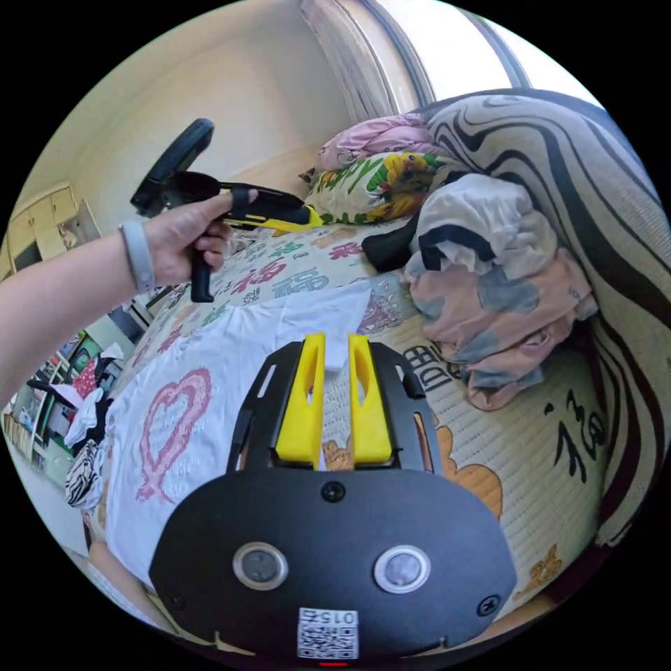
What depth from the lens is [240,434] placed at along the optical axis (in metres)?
0.06

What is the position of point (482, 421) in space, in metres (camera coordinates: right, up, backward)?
(0.140, -0.078, -0.142)

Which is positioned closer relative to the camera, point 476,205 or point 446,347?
point 476,205

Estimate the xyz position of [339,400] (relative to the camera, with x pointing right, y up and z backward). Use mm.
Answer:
(7, -67, -206)

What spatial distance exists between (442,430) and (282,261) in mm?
626

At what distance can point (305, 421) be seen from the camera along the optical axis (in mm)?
68

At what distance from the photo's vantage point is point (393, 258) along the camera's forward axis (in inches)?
13.78

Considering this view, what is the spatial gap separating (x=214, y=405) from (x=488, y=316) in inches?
14.28

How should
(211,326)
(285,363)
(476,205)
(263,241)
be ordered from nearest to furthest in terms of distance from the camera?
1. (285,363)
2. (476,205)
3. (211,326)
4. (263,241)

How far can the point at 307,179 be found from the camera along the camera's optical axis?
4.065ft

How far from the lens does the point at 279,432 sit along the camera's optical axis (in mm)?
64

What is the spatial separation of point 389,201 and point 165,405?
2.850 feet

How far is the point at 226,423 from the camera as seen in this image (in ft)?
0.73

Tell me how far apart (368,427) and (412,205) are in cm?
82.2

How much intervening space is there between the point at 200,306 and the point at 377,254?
61.7 cm

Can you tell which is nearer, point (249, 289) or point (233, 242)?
point (249, 289)

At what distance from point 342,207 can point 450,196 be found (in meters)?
0.66

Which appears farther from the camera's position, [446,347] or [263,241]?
[263,241]

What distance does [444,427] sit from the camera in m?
0.15

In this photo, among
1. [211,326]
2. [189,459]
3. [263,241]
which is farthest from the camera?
[263,241]

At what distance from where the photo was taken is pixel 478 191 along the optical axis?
0.14m

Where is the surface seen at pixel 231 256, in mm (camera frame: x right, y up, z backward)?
(-667, 534, -1111)

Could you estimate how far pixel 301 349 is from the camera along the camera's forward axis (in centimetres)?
10.3
